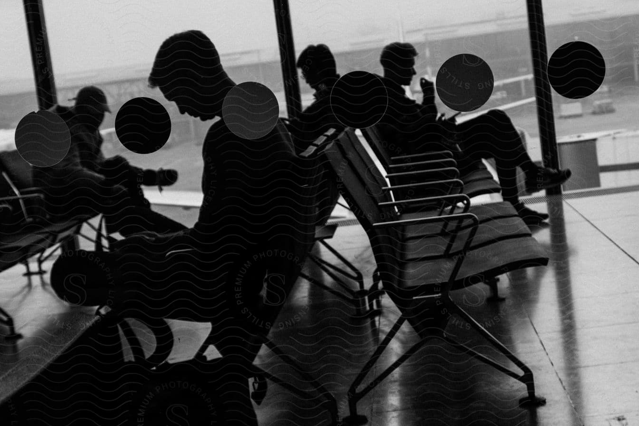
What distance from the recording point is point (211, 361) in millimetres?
2160

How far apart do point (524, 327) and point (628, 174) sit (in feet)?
5.57

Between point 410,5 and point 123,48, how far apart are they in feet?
3.90

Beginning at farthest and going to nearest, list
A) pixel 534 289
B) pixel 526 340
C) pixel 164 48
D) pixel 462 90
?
pixel 534 289 → pixel 526 340 → pixel 164 48 → pixel 462 90

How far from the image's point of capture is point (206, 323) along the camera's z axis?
3517 millimetres

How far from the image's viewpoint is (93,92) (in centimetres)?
328

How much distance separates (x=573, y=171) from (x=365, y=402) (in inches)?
92.6

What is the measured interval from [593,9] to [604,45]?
0.30 m

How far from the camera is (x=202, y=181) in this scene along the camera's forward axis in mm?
2234

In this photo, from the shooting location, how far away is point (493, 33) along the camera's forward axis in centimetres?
236

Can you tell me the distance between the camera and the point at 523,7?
1.93m

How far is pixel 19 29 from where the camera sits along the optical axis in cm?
338

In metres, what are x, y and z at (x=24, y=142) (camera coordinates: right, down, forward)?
(-0.44, -0.10, 1.18)

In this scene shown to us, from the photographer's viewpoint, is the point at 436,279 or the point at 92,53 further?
the point at 92,53

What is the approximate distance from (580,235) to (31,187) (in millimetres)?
2885

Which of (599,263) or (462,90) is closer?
(462,90)

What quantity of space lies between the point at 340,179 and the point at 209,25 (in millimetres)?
1558

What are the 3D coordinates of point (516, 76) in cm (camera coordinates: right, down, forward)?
(45, -31, 183)

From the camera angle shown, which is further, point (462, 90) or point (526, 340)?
point (526, 340)

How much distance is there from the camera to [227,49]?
11.5 feet

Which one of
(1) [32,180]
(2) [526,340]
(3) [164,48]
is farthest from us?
(1) [32,180]

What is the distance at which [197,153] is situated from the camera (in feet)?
14.0

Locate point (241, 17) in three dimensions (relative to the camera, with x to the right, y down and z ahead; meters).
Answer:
(-0.36, -0.89, 3.66)
